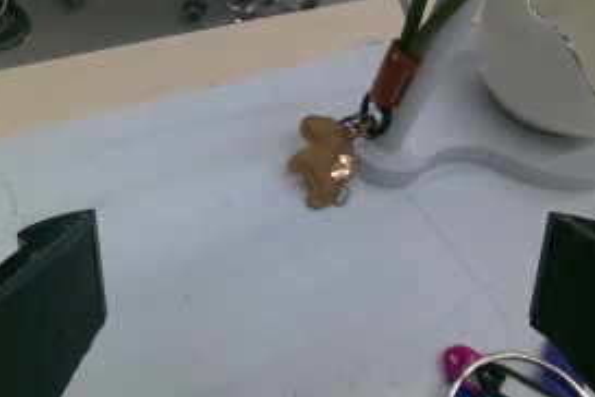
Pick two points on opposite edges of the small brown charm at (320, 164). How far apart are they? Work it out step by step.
Actual span ≈ 5.6 cm
Edge pixels: (311, 207), (331, 119)
Apparent span = √((331 − 311)² + (207 − 119)²) = 90 px
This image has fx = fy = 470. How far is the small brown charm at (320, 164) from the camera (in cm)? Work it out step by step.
Depth = focal length × actual span / apparent span = 470 × 5.6 / 90 = 29.2 cm
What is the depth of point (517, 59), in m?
0.296
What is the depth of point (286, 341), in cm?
23.4
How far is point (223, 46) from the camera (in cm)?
38.3
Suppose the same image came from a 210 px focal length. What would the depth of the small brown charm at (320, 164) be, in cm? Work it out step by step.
Depth = focal length × actual span / apparent span = 210 × 5.6 / 90 = 13.1 cm
